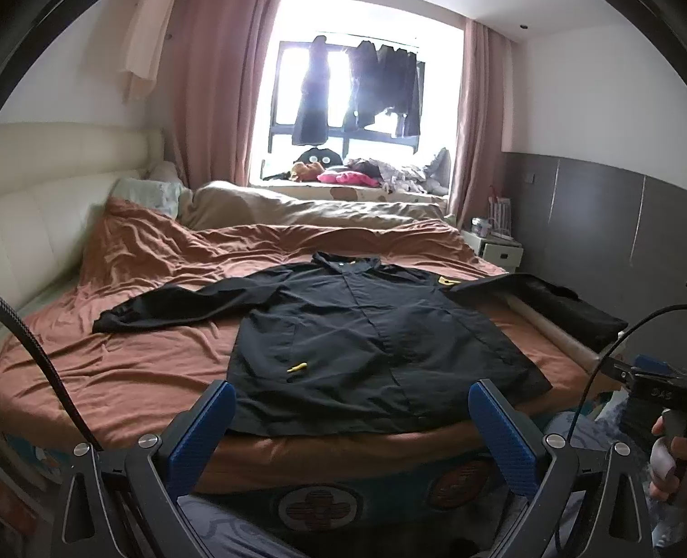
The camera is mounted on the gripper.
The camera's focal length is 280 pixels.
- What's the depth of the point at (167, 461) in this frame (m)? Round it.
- 0.06 m.
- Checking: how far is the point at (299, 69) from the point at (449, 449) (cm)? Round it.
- 266 cm.
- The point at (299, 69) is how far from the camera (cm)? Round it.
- 191 cm.
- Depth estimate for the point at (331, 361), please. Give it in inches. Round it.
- 18 in.
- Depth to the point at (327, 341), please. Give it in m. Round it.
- 0.50 m.
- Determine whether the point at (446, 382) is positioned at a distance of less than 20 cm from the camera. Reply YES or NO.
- NO.
